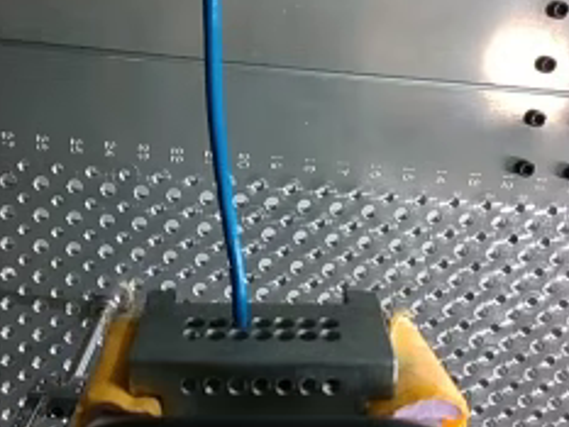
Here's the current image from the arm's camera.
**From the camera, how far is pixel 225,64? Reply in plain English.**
The camera is 424 mm from pixel 225,64.

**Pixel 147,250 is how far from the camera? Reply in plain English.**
Roughly 452 mm.

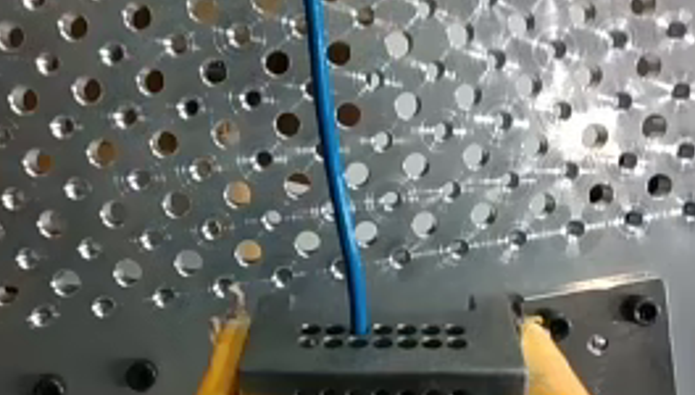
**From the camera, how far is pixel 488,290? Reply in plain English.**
The camera is 269 mm from pixel 488,290.

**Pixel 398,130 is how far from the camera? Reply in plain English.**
Roughly 261 mm.

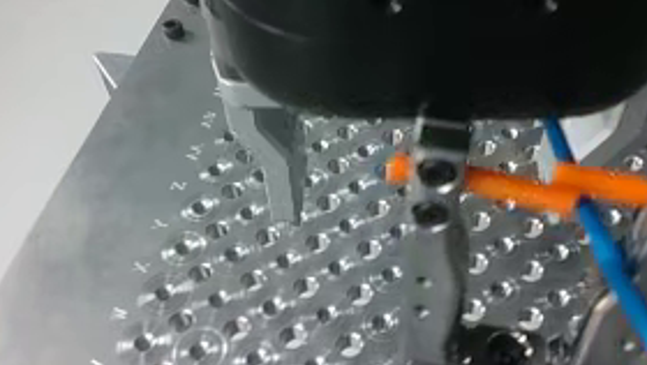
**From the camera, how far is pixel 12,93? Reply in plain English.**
The camera is 1408 mm from pixel 12,93.

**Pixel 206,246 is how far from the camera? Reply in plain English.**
Roughly 273 mm.

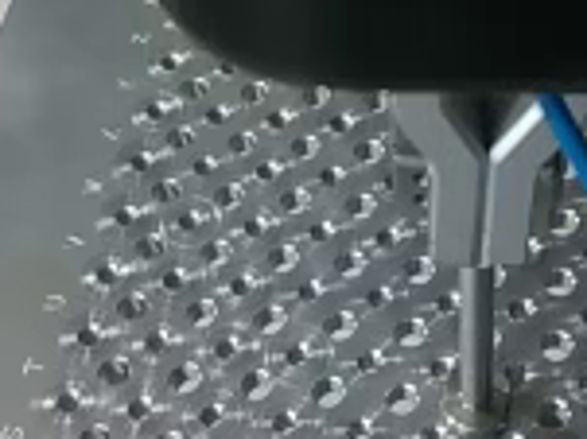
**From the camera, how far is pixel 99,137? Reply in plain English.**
The camera is 378 mm from pixel 99,137.

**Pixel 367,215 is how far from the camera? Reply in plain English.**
Roughly 349 mm.

